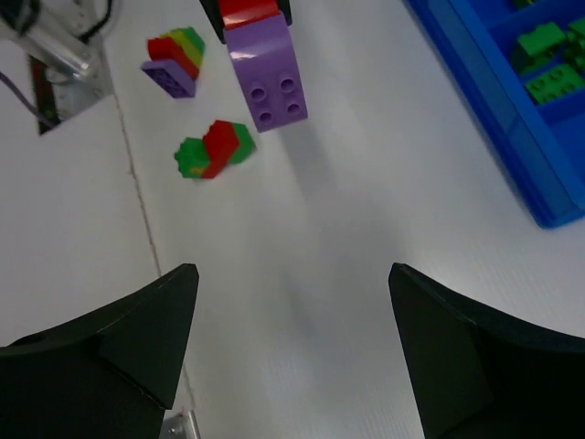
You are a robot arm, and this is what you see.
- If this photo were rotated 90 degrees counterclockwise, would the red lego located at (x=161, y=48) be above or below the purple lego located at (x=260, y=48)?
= below
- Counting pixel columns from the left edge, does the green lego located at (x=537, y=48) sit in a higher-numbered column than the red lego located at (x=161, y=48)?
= yes
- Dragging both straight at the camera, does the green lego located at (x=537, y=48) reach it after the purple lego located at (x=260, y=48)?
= yes
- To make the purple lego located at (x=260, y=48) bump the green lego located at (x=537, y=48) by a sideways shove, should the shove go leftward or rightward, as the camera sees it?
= rightward
